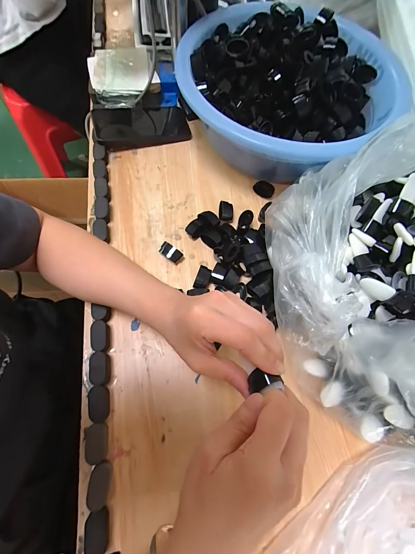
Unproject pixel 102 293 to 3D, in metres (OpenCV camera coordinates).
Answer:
(-0.113, 0.018, 0.275)

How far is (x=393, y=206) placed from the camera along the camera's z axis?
321 mm

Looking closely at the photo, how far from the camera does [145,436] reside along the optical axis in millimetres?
282

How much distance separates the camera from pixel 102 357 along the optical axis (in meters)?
0.297

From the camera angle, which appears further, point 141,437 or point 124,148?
point 124,148

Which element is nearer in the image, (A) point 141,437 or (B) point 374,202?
(A) point 141,437

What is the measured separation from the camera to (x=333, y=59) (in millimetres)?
446

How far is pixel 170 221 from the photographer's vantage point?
39.8 centimetres

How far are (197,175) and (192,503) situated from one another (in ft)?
1.398

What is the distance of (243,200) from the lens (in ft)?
1.408

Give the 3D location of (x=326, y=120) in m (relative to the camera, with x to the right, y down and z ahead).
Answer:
(0.186, -0.245, 0.406)

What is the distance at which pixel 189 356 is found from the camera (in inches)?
8.58

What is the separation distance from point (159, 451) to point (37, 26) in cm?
87.5

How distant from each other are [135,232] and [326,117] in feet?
1.142

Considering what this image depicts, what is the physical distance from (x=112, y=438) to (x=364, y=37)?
743 millimetres

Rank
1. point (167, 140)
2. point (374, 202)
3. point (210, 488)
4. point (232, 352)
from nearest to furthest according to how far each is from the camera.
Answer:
1. point (210, 488)
2. point (232, 352)
3. point (374, 202)
4. point (167, 140)

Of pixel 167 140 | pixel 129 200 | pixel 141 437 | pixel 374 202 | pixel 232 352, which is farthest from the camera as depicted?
pixel 167 140

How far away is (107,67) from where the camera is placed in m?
0.468

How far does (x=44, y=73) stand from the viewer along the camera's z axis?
67.0cm

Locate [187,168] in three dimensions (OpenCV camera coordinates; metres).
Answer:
(-0.035, -0.187, 0.447)

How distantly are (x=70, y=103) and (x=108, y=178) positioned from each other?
50.0 centimetres

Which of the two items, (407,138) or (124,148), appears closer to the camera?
(407,138)

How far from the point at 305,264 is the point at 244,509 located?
7.09 inches
